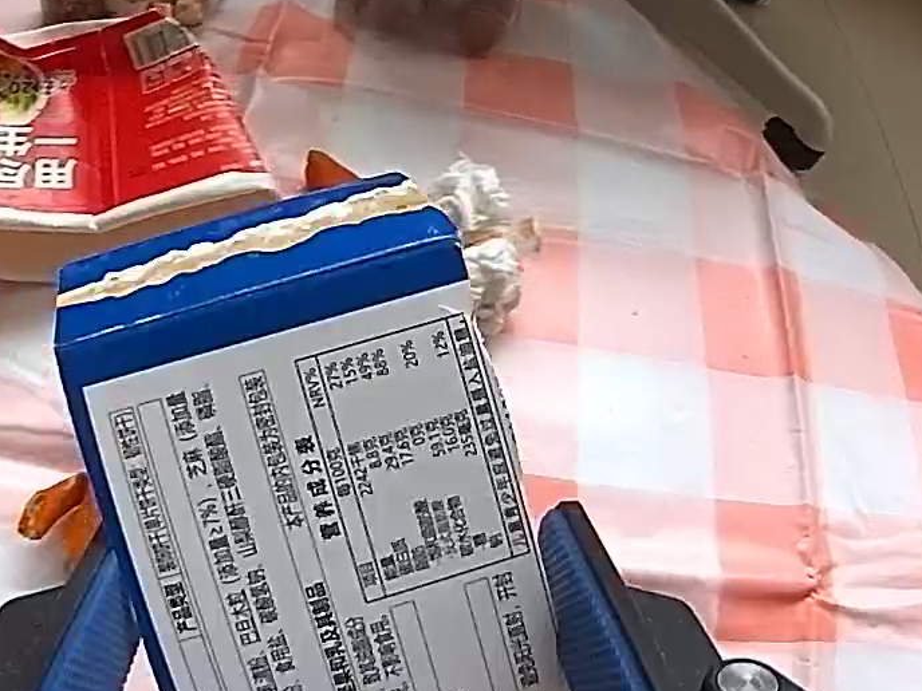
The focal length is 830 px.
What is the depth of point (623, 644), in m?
0.084
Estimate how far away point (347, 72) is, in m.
0.382
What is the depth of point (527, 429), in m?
0.296
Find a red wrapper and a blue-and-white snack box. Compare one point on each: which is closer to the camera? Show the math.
Red wrapper: at (83, 145), depth ≈ 30.3 cm
Blue-and-white snack box: at (311, 506), depth ≈ 10.6 cm
Depths: 10.6 < 30.3
Closer to the camera: blue-and-white snack box
